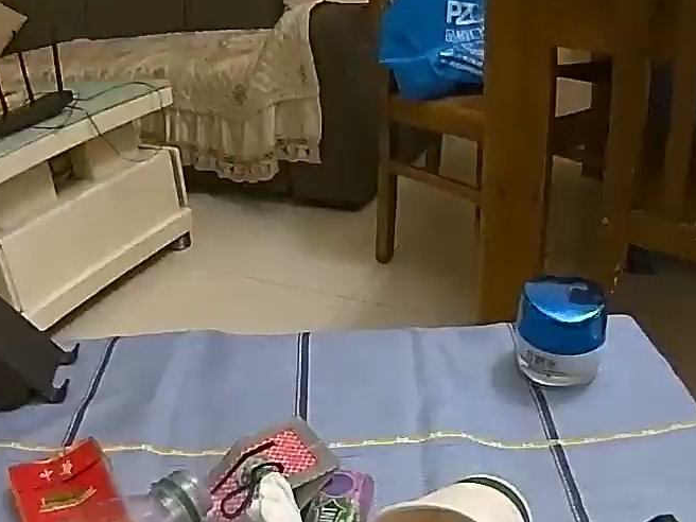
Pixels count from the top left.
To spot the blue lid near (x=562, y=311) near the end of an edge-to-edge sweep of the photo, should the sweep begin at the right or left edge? left
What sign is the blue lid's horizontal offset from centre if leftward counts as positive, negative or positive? negative
